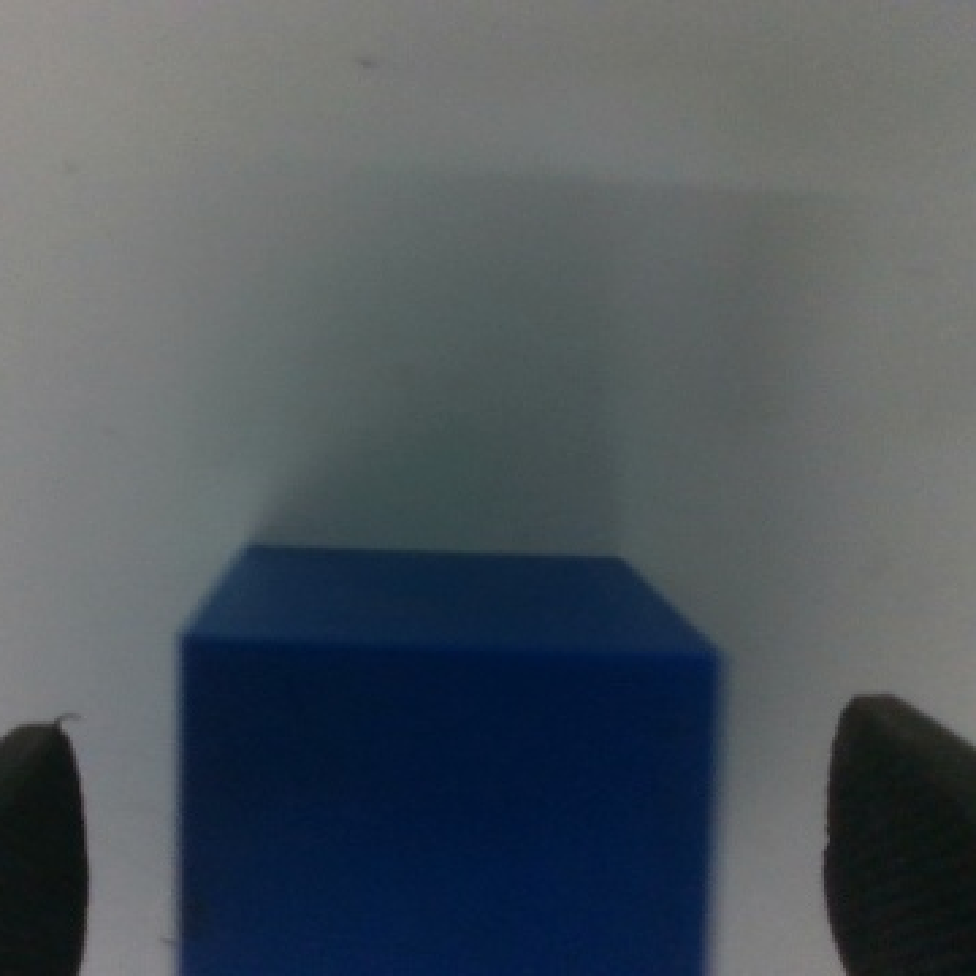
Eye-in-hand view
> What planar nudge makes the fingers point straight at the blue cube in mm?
left 2 millimetres and up 7 millimetres
